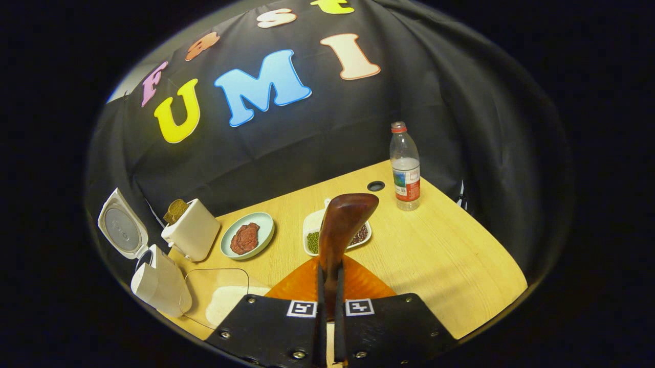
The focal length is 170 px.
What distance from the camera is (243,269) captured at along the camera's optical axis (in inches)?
12.69

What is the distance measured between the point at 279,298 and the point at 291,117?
0.576 m

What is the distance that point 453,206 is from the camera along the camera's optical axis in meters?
0.288

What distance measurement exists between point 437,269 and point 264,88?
73.9 cm

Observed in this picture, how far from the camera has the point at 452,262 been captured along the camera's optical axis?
18.6cm

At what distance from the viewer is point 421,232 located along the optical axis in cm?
27.1

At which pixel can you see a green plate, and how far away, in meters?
(263, 225), 0.444 meters

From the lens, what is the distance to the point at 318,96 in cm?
49.2

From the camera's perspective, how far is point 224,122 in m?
0.495

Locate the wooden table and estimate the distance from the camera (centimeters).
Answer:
[450,255], 19.9 centimeters

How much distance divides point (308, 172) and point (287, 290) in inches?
21.64

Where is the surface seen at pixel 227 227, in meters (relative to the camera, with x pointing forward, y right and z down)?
(0.515, -0.375, 0.173)

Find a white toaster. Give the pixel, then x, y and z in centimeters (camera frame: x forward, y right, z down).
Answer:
(192, 234), at (36.4, -43.2, 17.2)

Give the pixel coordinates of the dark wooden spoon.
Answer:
(345, 220)

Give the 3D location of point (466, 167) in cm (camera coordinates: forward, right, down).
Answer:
(45.3, 52.6, -8.5)

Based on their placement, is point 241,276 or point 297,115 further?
point 297,115

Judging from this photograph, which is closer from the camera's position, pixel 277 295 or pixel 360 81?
pixel 277 295

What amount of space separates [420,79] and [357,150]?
1.378ft

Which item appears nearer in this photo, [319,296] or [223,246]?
[319,296]

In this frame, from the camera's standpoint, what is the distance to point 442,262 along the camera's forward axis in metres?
0.196

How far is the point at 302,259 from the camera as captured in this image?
0.312 m

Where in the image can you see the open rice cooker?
(156, 280)

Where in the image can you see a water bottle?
(405,168)
